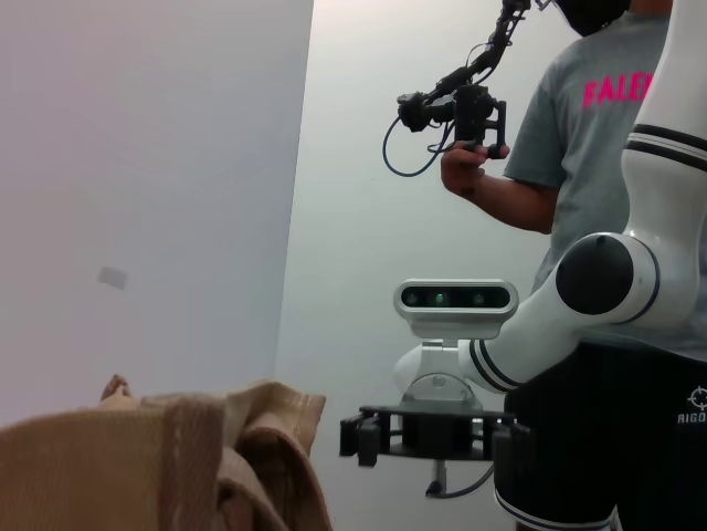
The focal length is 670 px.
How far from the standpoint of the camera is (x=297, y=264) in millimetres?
2719

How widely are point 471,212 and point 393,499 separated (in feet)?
3.767

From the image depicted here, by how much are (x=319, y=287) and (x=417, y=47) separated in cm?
110.4

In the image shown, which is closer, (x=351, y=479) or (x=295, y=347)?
(x=351, y=479)

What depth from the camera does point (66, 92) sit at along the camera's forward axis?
80.0 centimetres

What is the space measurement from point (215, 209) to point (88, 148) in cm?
16.3

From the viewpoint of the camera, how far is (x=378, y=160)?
2.776 meters

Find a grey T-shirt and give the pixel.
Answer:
[597,133]

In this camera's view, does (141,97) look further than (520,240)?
No

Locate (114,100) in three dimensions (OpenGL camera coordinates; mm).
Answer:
(-275, 200, -806)

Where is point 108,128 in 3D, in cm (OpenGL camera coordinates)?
(-28.1, 16.6, -80.5)

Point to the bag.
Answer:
(167,466)

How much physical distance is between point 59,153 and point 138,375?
278 millimetres

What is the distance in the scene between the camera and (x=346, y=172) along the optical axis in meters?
2.778

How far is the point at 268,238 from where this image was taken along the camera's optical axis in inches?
32.41

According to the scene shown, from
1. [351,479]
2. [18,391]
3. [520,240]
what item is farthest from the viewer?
[520,240]

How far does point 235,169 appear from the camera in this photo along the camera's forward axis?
0.821 metres

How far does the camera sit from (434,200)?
272.0 cm

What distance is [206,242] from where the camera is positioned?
0.814 m
